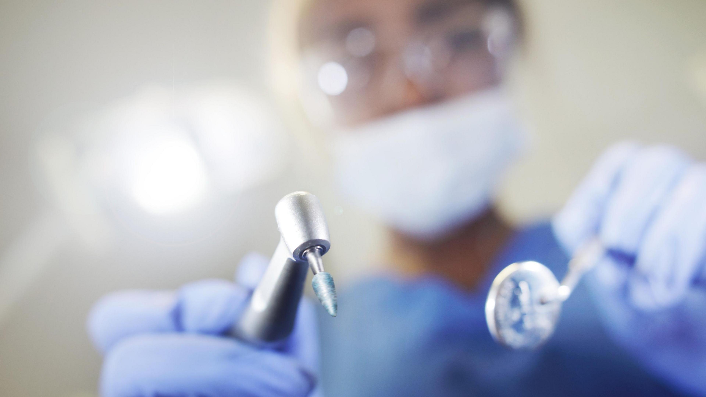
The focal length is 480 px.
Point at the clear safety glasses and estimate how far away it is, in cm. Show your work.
Position in the image: (413, 58)
Opposite edges: (307, 77), (512, 39)
Apparent size = sqrt((512 - 307)^2 + (77 - 39)^2) = 208 px
Real size ≈ 12.6 cm
Distance from the camera = focal length * real size / apparent size = 480 * 12.6 / 208 = 29.1 cm
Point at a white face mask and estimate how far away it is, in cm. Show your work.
Position in the image: (429, 162)
Opposite edges: (342, 191), (522, 131)
Apparent size = sqrt((522 - 342)^2 + (191 - 131)^2) = 190 px
Real size ≈ 11.2 cm
Distance from the camera = focal length * real size / apparent size = 480 * 11.2 / 190 = 28.3 cm
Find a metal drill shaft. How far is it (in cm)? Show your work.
Position in the image: (322, 281)
Opposite edges: (310, 248), (335, 316)
Apparent size = sqrt((335 - 310)^2 + (316 - 248)^2) = 72 px
Real size ≈ 1.9 cm
Distance from the camera = focal length * real size / apparent size = 480 * 1.9 / 72 = 12.7 cm
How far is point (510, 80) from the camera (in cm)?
30.3
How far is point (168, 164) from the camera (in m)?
0.232
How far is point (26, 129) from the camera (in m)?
0.210
